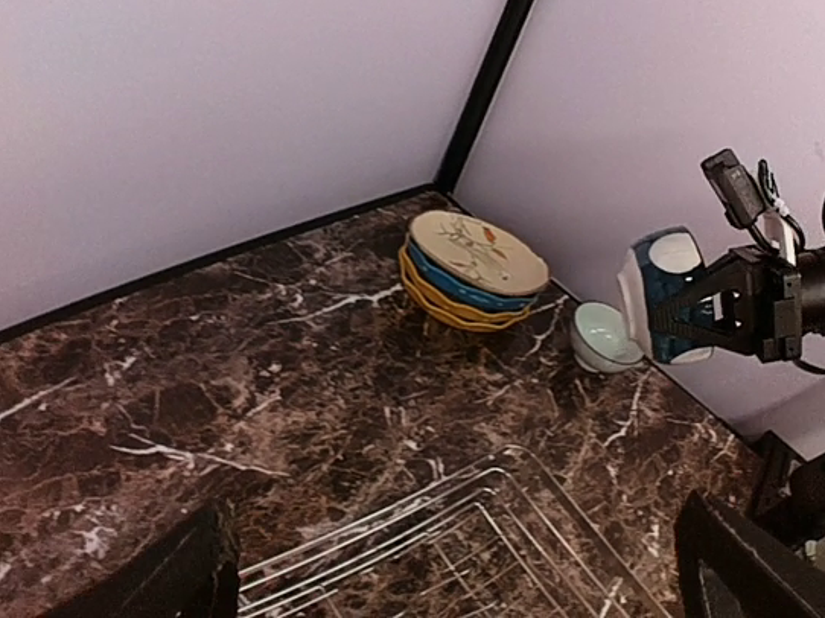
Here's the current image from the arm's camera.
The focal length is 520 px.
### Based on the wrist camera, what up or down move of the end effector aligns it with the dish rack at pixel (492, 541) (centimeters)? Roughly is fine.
Down: 35 cm

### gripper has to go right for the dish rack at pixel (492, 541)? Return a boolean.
True

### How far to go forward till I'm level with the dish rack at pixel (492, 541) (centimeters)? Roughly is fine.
24 cm

